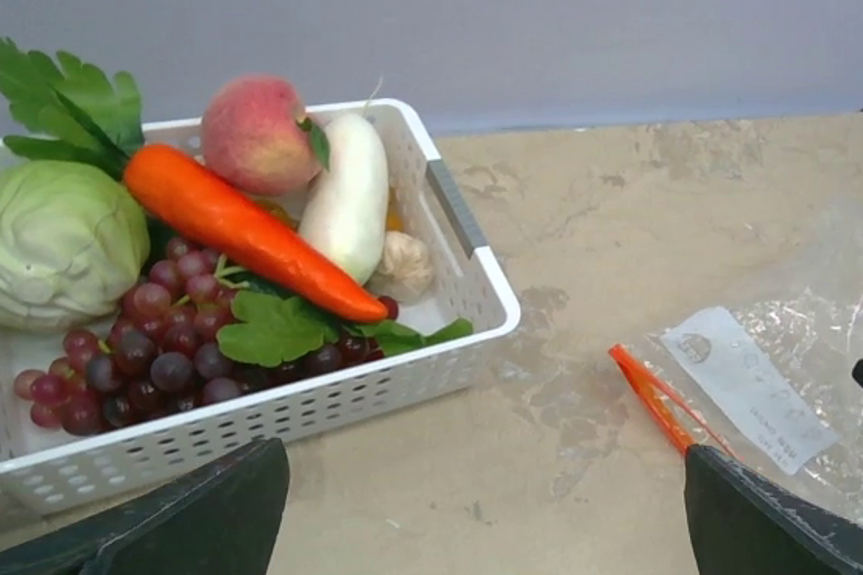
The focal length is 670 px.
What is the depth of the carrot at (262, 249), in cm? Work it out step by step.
Physical size ≈ 16.6 cm
Edge pixels: (131, 157), (363, 321)
Size in pixels = sqrt((363 - 131)^2 + (321 - 157)^2) = 284 px
Depth = focal length * physical size / size in pixels = 670 * 16.6 / 284 = 39.2 cm
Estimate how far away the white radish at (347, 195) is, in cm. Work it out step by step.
Physical size ≈ 4.9 cm
Edge pixels: (312, 186), (387, 206)
Size in pixels = sqrt((387 - 312)^2 + (206 - 186)^2) = 78 px
Depth = focal length * physical size / size in pixels = 670 * 4.9 / 78 = 42.1 cm
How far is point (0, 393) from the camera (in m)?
0.368
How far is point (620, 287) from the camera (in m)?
0.556
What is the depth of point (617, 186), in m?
0.620
